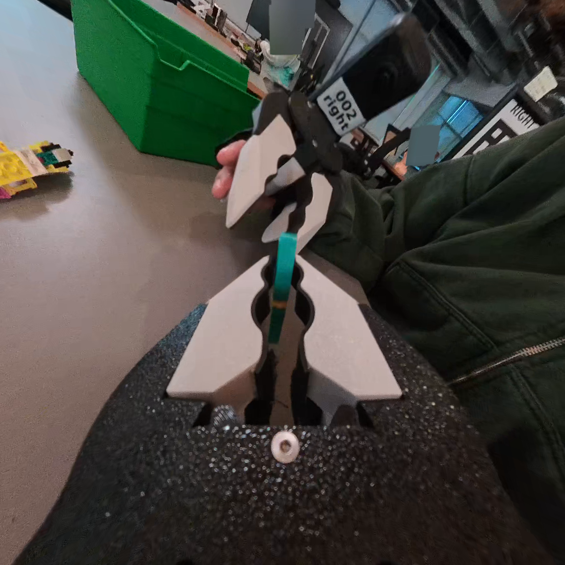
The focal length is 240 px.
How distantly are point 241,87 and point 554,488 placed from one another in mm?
676

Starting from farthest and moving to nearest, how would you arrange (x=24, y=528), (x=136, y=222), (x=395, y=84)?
(x=136, y=222) → (x=395, y=84) → (x=24, y=528)

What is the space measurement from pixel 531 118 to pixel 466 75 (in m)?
6.42

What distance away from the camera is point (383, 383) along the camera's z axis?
0.219 ft

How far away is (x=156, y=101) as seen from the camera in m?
0.23

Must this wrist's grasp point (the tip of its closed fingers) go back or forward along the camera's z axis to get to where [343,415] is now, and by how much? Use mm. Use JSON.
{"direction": "back", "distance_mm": 94}

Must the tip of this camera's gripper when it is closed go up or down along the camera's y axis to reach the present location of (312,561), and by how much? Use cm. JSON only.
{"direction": "down", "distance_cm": 5.8}

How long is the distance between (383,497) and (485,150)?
414 mm

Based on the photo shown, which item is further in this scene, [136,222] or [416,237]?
[416,237]

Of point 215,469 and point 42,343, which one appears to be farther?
point 42,343

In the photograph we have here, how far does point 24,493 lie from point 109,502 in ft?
0.29

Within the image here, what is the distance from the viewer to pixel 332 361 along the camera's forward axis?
0.238 feet

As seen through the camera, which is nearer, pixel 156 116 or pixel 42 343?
pixel 42 343

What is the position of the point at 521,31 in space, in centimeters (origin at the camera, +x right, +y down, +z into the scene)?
(338.4, -355.9, 335.5)

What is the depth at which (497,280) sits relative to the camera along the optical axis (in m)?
0.23

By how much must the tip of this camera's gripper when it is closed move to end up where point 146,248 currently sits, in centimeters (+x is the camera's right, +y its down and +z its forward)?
(-10.9, -1.2, 3.6)

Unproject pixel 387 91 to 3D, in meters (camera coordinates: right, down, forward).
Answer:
(0.077, -0.142, 0.175)

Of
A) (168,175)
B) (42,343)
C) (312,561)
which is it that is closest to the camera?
(312,561)

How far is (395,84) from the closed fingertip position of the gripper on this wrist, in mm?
151

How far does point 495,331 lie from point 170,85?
386 millimetres

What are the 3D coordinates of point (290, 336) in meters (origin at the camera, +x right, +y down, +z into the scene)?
(0.007, 0.048, 0.210)

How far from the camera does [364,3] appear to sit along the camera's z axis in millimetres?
4420

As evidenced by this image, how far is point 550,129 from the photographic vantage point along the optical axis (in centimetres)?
25.8

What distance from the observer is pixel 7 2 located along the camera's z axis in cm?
33.6

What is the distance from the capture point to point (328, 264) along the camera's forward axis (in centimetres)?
34.1

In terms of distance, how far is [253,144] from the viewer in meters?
0.15

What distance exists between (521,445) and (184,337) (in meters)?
0.28
